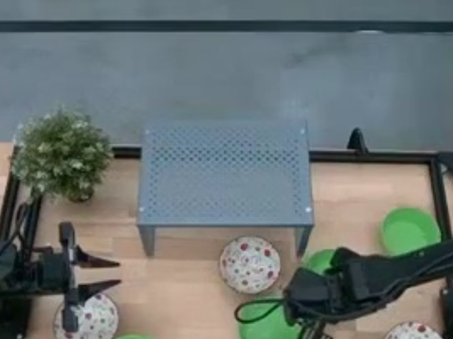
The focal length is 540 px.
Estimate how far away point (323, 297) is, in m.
0.810
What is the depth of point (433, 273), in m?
0.718
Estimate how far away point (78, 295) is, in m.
0.879
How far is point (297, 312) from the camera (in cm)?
81.7
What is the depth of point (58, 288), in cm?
87.6
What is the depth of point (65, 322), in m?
0.863
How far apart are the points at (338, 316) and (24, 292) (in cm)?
50.2
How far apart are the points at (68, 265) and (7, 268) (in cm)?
12.8
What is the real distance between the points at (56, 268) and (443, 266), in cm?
56.3
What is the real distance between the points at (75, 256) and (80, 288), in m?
0.060
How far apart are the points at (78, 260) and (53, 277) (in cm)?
7.3
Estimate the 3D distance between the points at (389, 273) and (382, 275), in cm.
0.9
